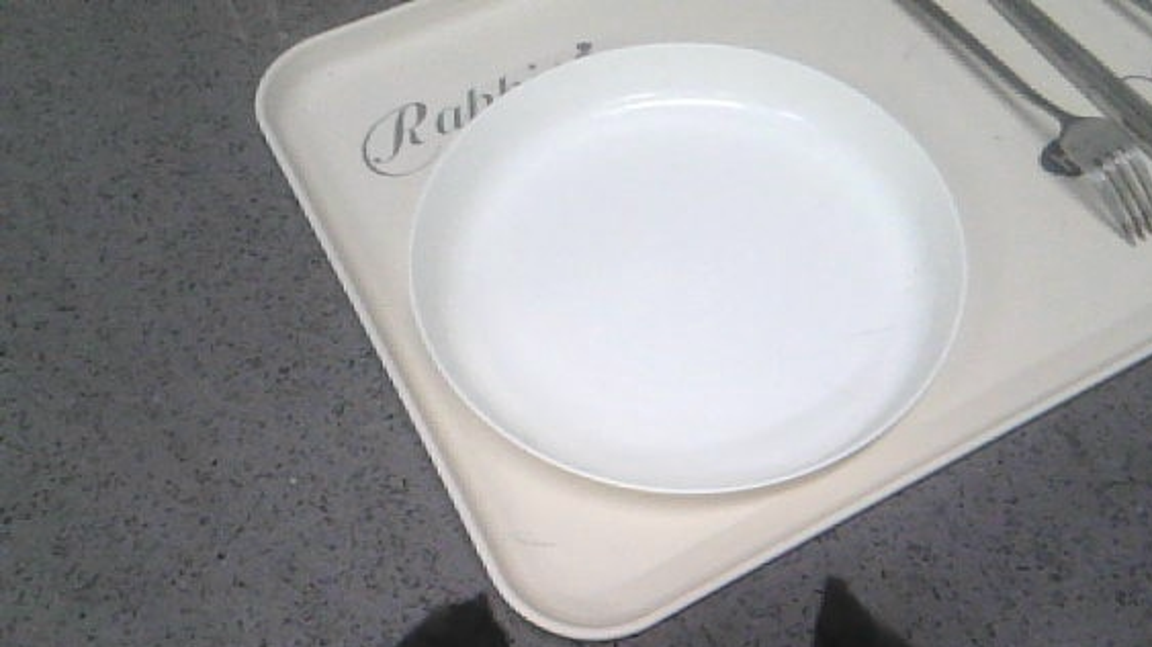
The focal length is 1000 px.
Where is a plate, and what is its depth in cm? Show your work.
Position in the image: (688, 250)
Edges: (412, 269), (964, 269)
Apparent span = 964 - 412 = 552 px
Real span ~ 18.4 cm
Depth = focal length * real span / apparent span = 1000 * 18.4 / 552 = 33.3 cm
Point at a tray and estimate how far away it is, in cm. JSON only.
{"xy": [365, 101], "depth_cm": 39.1}
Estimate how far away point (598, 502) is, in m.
0.313
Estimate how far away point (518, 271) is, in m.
0.351
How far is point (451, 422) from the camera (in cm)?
32.4
